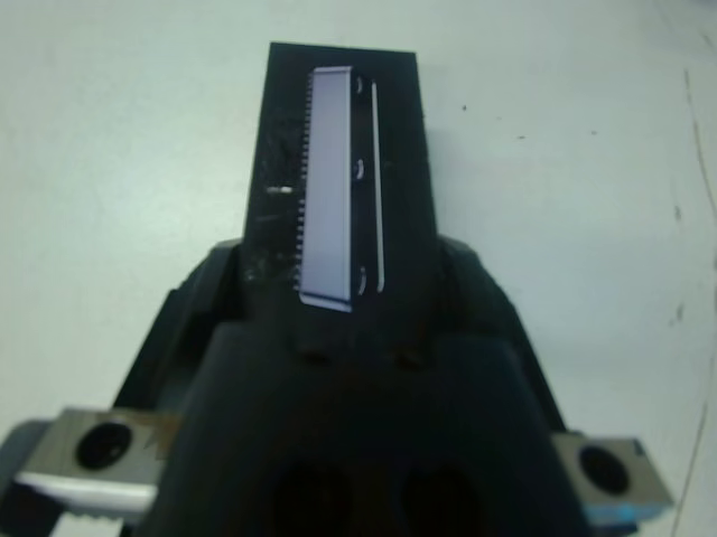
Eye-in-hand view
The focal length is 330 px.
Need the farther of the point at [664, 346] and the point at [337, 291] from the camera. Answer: It's the point at [664, 346].
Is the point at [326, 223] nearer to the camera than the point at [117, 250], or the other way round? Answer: The point at [326, 223] is nearer the lens.
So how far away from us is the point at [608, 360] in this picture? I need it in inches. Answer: About 6.2 inches.
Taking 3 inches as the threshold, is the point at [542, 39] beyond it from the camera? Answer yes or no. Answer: Yes.
